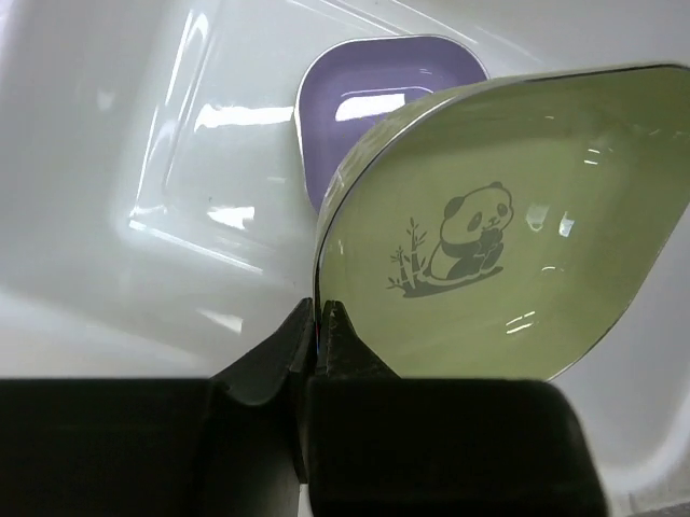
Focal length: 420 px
* **the spot at pixel x=239, y=58 camera distance (meters):** 0.322
* **closest between the spot at pixel x=579, y=380 and the spot at pixel x=370, y=178:** spot at pixel x=370, y=178
* **range to the spot at pixel x=173, y=361 (meters):** 0.348
